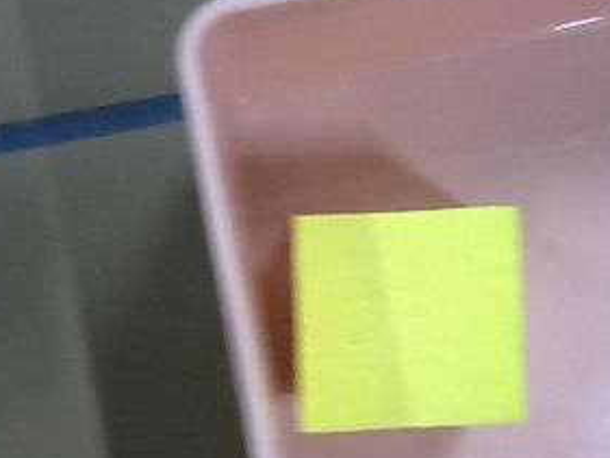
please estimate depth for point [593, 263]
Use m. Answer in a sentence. It's 0.35 meters away.
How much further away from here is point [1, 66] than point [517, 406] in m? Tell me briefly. Something like 0.06 meters.
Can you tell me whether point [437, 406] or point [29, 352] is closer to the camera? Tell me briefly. Point [437, 406].
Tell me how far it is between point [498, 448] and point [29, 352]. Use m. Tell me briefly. Somewhere around 0.16 meters.
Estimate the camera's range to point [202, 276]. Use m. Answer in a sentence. The depth is 0.34 meters.
